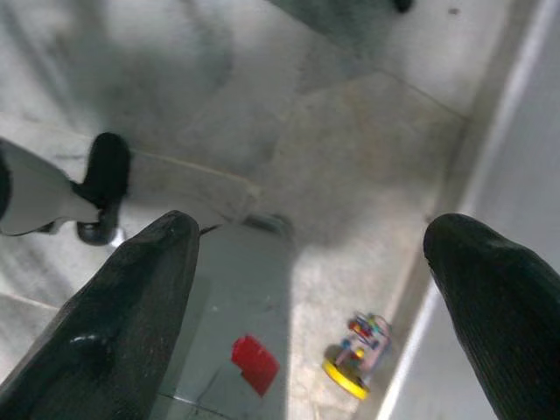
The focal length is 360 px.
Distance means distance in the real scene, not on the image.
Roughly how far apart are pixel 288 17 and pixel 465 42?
0.974 feet

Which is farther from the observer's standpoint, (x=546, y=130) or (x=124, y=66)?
(x=124, y=66)

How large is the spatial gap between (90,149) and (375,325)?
56.0 centimetres

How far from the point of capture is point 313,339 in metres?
0.632

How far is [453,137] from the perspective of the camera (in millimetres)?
600

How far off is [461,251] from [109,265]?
0.078 m

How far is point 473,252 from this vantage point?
0.262 ft

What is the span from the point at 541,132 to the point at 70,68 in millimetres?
707

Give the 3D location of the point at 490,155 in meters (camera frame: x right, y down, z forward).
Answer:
(0.311, -0.074, 0.519)

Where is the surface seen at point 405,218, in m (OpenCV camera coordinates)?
(0.219, 0.021, 0.611)

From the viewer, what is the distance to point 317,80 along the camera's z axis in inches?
23.44

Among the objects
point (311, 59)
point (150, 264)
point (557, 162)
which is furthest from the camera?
point (311, 59)

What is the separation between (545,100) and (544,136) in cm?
5.7

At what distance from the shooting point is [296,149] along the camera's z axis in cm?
60.6

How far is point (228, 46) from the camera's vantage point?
23.32 inches

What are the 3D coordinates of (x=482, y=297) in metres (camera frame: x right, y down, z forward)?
(0.043, 0.019, 0.075)

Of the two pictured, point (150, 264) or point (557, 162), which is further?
point (557, 162)

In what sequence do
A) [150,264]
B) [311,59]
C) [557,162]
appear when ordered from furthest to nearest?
1. [311,59]
2. [557,162]
3. [150,264]

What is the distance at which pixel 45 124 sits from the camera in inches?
23.94

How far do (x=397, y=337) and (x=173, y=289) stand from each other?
1.914ft

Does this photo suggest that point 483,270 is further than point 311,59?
No

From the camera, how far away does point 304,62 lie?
1.946ft

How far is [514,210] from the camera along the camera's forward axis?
0.438m
